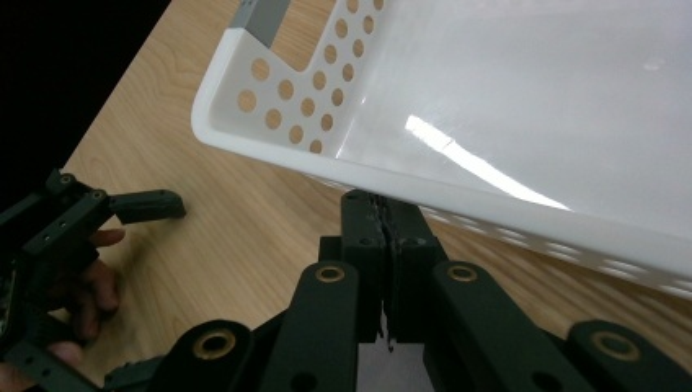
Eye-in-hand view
Check: the spot at pixel (181, 327) nearer than 0.47 m to camera? (Y/N) Y
The spot at pixel (263, 22): more than 0.06 m from the lens or not? (Y/N) Y
I'm wondering how far the spot at pixel (625, 172) is from the spot at pixel (181, 327). Roughly 0.231 m in a straight line.
In this photo, does the spot at pixel (581, 77) lie less than 0.31 m from the point the shot was taken from? (Y/N) Y
Depth to the spot at pixel (255, 22), please. Depth: 0.134 m.
Camera-to-spot at pixel (625, 172) range? 0.116 m from the camera.
